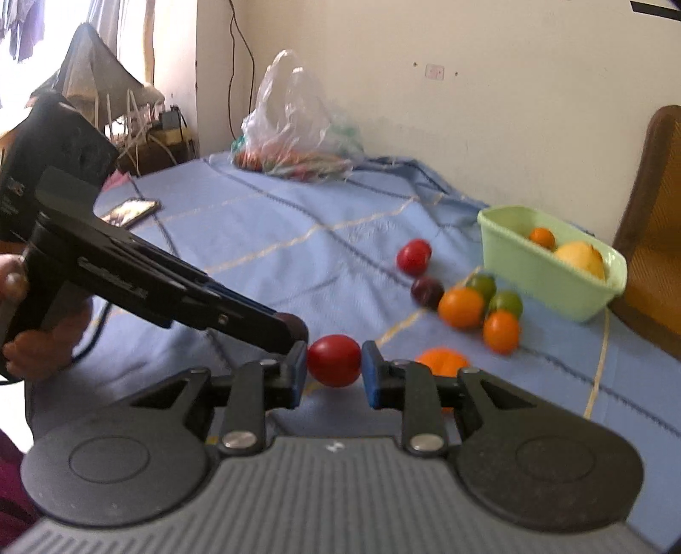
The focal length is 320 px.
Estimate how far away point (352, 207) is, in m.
0.418
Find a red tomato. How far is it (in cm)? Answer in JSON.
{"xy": [334, 360], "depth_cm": 13.7}
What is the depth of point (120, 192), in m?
0.474
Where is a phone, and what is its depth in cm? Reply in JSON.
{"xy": [130, 212], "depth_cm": 37.2}
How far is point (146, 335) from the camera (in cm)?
20.4
